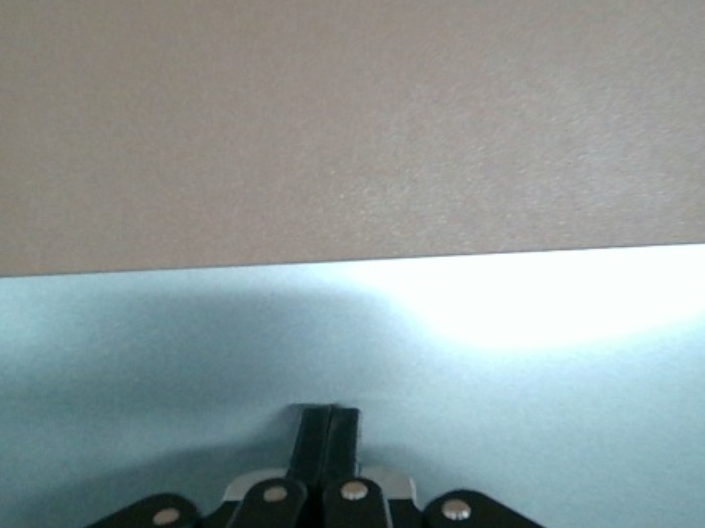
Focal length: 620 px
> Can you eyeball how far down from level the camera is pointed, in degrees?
~87 deg.
